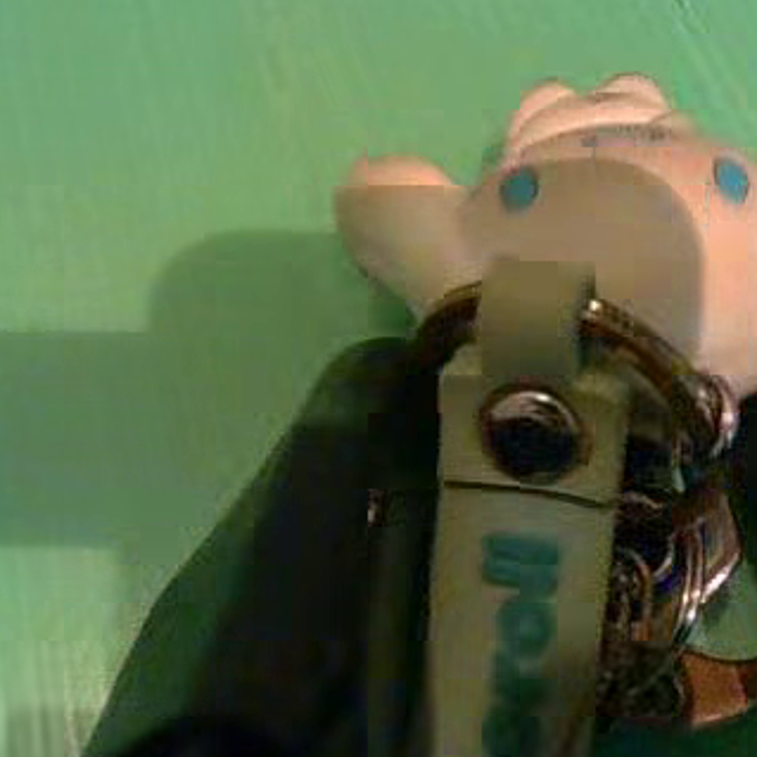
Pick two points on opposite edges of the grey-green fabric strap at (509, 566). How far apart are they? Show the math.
Real size ≈ 1.5 cm
Opposite edges: (432, 562), (605, 572)
Size in pixels = √((605 − 432)² + (572 − 562)²) = 173 px
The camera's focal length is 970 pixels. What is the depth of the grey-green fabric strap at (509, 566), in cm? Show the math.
Depth = focal length × real size / size in pixels = 970 × 1.5 / 173 = 8.4 cm
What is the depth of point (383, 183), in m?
0.104
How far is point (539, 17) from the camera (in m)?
0.120
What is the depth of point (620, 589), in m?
0.084
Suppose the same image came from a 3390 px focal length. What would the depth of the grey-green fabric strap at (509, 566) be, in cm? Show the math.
Depth = focal length × real size / size in pixels = 3390 × 1.5 / 173 = 29.4 cm
